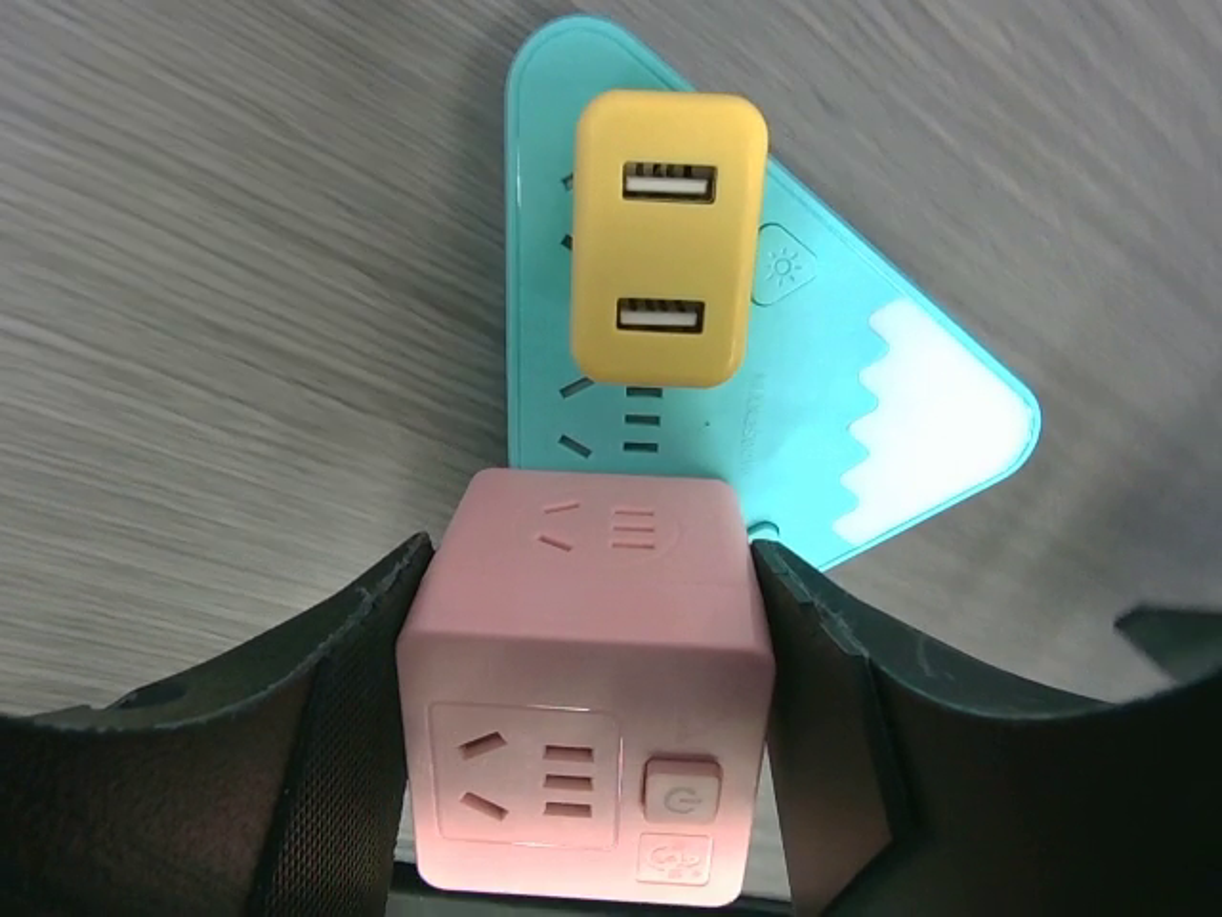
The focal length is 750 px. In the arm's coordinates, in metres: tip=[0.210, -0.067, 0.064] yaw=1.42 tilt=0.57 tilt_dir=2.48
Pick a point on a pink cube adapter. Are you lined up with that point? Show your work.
Pink cube adapter: pixel (583, 669)
Spot straight below the gripper: (596, 554)
Offset right in the picture ≈ -0.012 m
Offset up in the picture ≈ 0.001 m
Picture right, in the arm's axes = (cos(yaw), sin(yaw)) = (cos(1.42), sin(1.42)) = (0.150, 0.989)
Picture up, in the arm's axes = (-sin(yaw), cos(yaw)) = (-0.989, 0.150)
Move = offset right · picture right + offset up · picture up = -0.012 · (0.150, 0.989) + 0.001 · (-0.989, 0.150) = (-0.003, -0.012) m
Target = tip + move = (0.210, -0.067) + (-0.003, -0.012) = (0.207, -0.079) m
Length of the move = √((-0.003)² + (-0.012)²) = 0.012 m
Lined up (within 0.02 m)? 0.012 < 0.02, so yes
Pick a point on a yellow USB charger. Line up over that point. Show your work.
Yellow USB charger: pixel (669, 239)
Spot straight below the gripper: (596, 554)
Offset right in the picture ≈ 0.013 m
Offset up in the picture ≈ 0.061 m
Picture right, in the arm's axes = (cos(yaw), sin(yaw)) = (cos(1.42), sin(1.42)) = (0.150, 0.989)
Picture up, in the arm's axes = (-sin(yaw), cos(yaw)) = (-0.989, 0.150)
Move = offset right · picture right + offset up · picture up = 0.013 · (0.150, 0.989) + 0.061 · (-0.989, 0.150) = (-0.058, 0.022) m
Target = tip + move = (0.210, -0.067) + (-0.058, 0.022) = (0.152, -0.045) m
Length of the move = √((-0.058)² + 0.022²) = 0.062 m
Already lined up (within 0.02 m)? 0.062 ≥ 0.02, so no
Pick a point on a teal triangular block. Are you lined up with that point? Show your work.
Teal triangular block: pixel (898, 421)
Spot straight below the gripper: (596, 554)
Offset right in the picture ≈ 0.068 m
Offset up in the picture ≈ 0.021 m
Picture right, in the arm's axes = (cos(yaw), sin(yaw)) = (cos(1.42), sin(1.42)) = (0.150, 0.989)
Picture up, in the arm's axes = (-sin(yaw), cos(yaw)) = (-0.989, 0.150)
Move = offset right · picture right + offset up · picture up = 0.068 · (0.150, 0.989) + 0.021 · (-0.989, 0.150) = (-0.011, 0.070) m
Target = tip + move = (0.210, -0.067) + (-0.011, 0.070) = (0.199, 0.003) m
Length of the move = √((-0.011)² + 0.070²) = 0.071 m
Lined up (within 0.02 m)? 0.071 ≥ 0.02, so no
